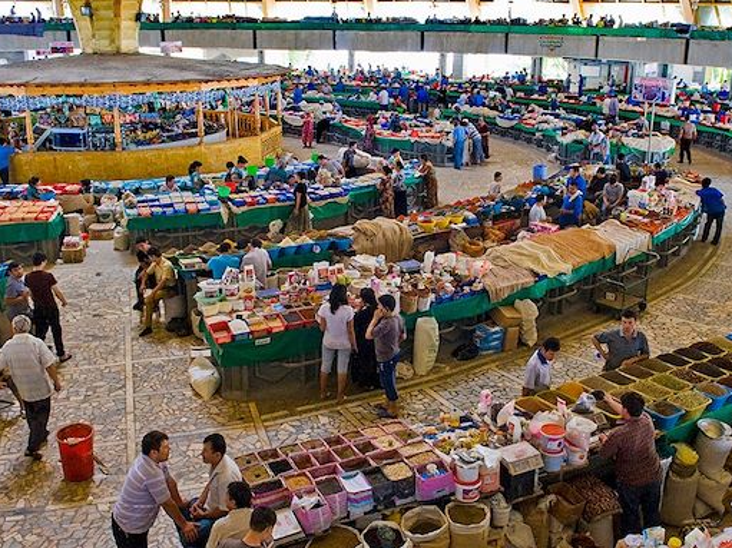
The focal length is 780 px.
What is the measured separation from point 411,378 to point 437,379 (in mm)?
352

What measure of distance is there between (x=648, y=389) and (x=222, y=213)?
1018cm

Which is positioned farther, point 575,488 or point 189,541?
point 575,488

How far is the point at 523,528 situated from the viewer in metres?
6.72

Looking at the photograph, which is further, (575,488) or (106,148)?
(106,148)

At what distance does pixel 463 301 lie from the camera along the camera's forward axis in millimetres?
11041

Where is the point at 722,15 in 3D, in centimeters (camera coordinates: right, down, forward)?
(1692, -1230, 3675)

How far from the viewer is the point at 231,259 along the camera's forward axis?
39.4 feet

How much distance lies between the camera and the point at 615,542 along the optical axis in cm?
716

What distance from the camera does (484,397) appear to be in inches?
310

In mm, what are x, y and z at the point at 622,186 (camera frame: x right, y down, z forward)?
(5452, -1859, 16534)

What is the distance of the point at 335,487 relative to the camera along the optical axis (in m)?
6.42

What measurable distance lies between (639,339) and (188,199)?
430 inches

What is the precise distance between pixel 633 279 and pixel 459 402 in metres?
5.55

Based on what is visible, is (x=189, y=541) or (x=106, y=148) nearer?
(x=189, y=541)

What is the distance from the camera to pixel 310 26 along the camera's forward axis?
43047 millimetres

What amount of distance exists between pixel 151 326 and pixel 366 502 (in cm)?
670

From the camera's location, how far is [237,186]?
18588mm

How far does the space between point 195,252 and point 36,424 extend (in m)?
5.18

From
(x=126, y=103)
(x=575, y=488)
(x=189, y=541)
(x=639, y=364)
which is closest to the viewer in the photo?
(x=189, y=541)

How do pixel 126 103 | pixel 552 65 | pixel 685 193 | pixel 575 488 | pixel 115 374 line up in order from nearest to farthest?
pixel 575 488, pixel 115 374, pixel 685 193, pixel 126 103, pixel 552 65

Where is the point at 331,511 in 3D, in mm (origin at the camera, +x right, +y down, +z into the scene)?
(-268, 1861, 6147)

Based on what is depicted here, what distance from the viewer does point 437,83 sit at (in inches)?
1560
